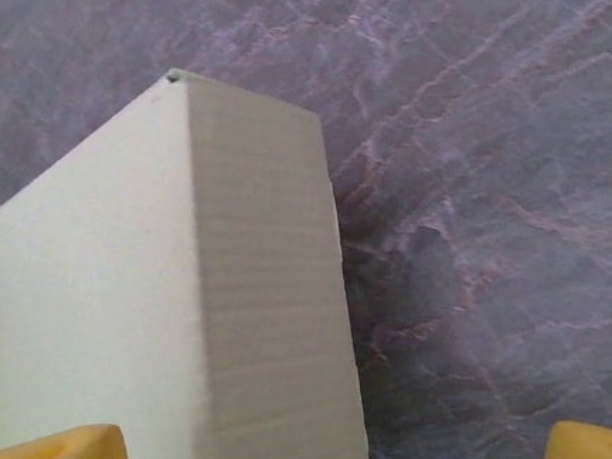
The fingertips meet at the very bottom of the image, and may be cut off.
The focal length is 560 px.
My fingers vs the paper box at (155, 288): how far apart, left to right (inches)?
Left by 1.5 in
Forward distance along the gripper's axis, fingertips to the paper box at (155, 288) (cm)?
3.0 cm
